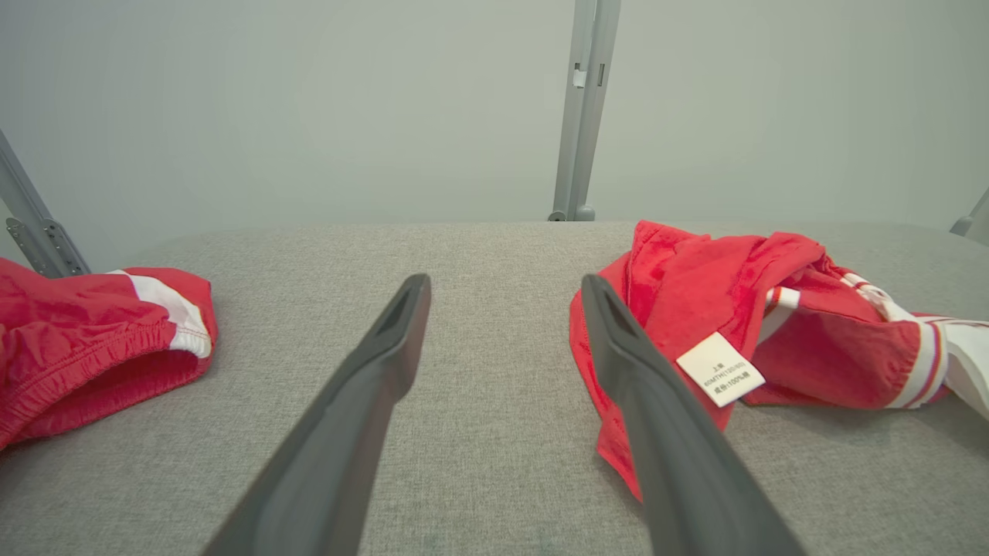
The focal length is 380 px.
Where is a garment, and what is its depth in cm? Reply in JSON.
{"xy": [843, 352], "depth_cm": 18.4}
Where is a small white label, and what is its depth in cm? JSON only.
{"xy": [715, 365], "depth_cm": 17.8}
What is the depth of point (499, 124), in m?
0.654
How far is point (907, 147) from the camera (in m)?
0.727
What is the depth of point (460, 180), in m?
0.705
